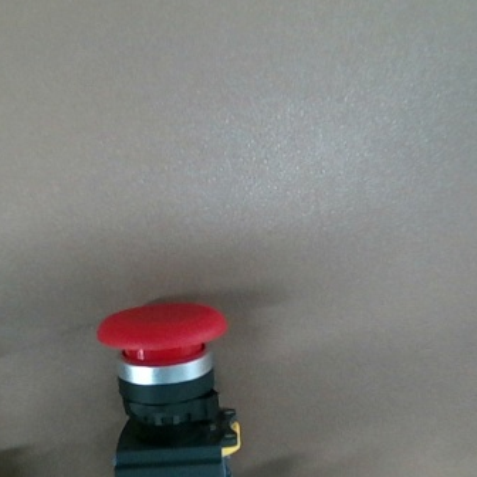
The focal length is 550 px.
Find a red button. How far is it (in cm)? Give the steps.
Pixel: (152, 334)
Edge pixels: (97, 333), (223, 333)
Apparent size = 223 - 97 = 126 px
Real size: about 3.8 cm
Depth = focal length * real size / apparent size = 550 * 3.8 / 126 = 16.6 cm
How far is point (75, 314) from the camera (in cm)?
18.6
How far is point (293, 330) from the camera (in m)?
0.190
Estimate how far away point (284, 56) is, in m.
0.175
